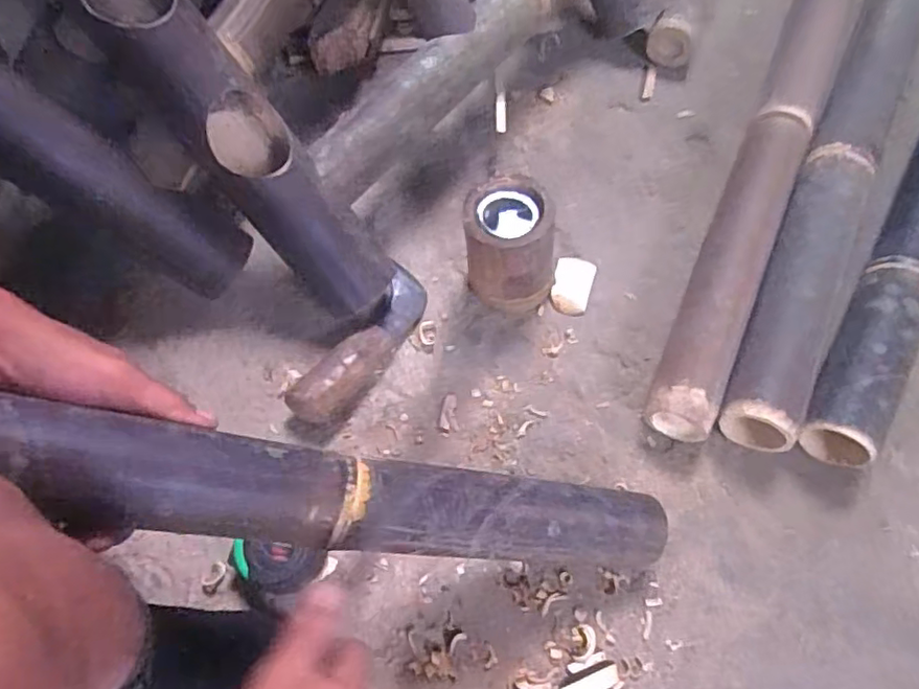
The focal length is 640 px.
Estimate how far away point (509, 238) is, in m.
0.599
